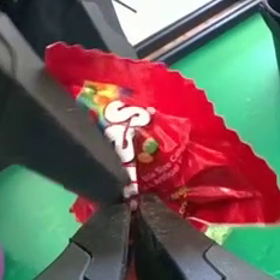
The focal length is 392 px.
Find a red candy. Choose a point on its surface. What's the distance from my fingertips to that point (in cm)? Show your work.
Where the fingertips would meet: at (137, 214), depth ≈ 10.9 cm
Red candy: at (168, 150), depth ≈ 10.5 cm
Forward = object depth - fingertip depth = 10.5 - 10.9 = -0.4 cm
Right of the fingertips ≈ 0.8 cm
Down from the fingertips ≈ -1.8 cm
Total distance = √(forward² + right² + down²) = √((-0.4)² + 0.8² + (-1.8)²) = 2.0 cm
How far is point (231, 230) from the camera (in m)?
0.396
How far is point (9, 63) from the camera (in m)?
0.091
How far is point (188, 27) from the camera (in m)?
0.639
